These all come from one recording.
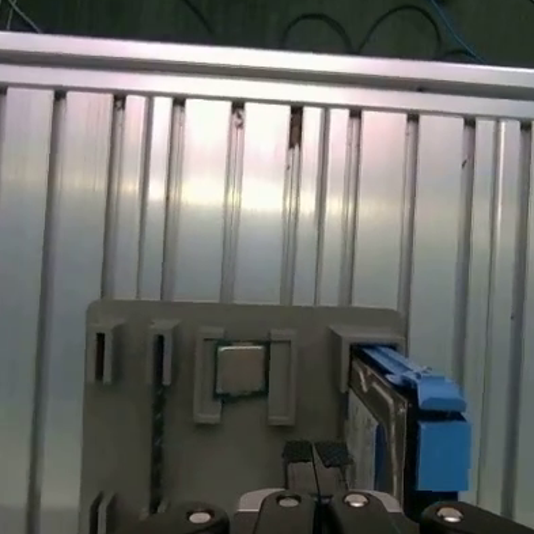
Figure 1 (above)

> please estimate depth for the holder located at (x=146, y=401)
35.0 centimeters
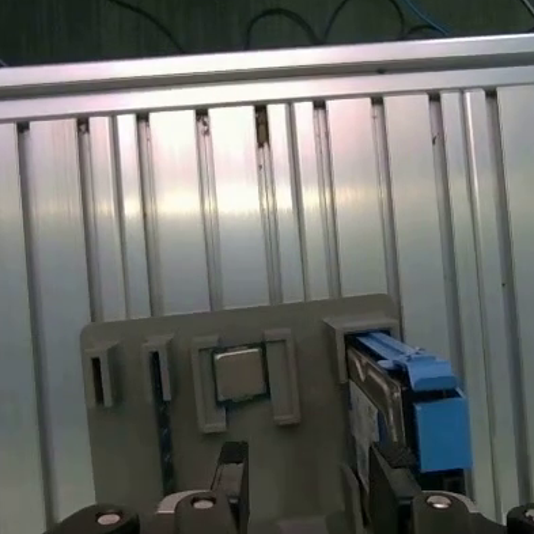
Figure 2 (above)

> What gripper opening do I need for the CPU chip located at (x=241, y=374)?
3.1 centimeters
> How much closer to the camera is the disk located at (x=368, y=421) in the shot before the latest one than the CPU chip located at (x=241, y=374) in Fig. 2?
7.8 centimeters
